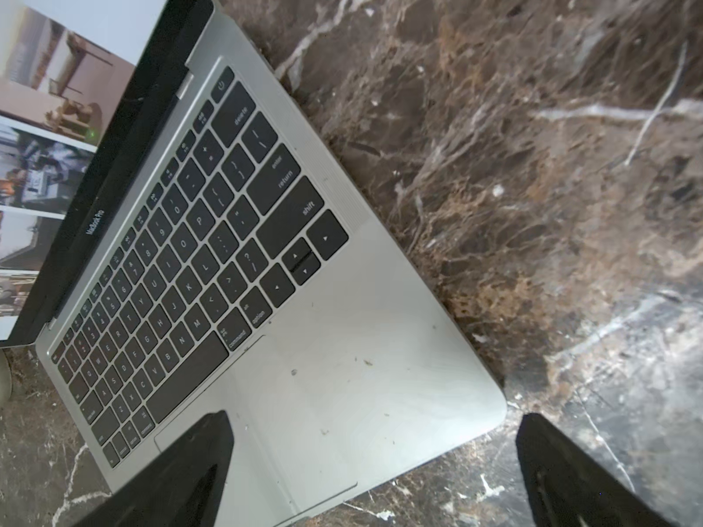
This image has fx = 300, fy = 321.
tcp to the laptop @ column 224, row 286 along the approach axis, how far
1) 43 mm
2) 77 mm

2)

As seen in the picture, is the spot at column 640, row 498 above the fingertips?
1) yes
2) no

2)

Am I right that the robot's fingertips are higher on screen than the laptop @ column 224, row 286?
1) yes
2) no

2)

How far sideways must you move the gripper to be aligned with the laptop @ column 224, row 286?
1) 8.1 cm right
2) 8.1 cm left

2)

